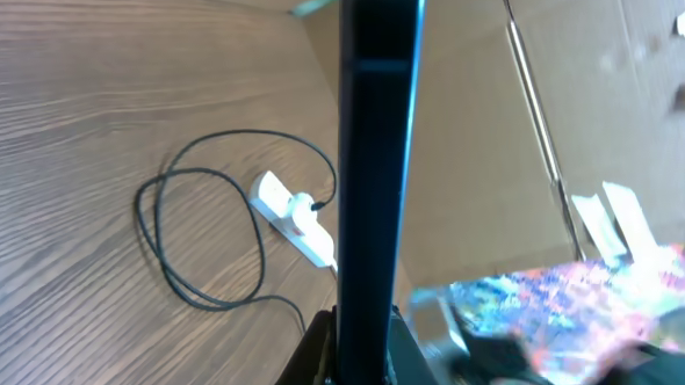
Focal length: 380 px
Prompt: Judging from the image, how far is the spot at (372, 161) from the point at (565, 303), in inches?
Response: 46

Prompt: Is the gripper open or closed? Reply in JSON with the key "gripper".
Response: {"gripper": "closed"}

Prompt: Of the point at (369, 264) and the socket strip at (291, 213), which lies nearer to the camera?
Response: point at (369, 264)

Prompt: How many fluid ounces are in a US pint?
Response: 16 fluid ounces

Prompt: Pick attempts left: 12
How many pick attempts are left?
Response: There are 12 pick attempts left.

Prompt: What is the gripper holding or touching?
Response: A tall, dark, glossy object

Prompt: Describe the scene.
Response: A tall, dark object stands upright in front of the camera, over a brown wood-grain surface. Behind it, a looped black cable is plugged into a white socket strip. On the right there is a beige panel, a thin metal rod and a blurry, multicoloured patterned item.

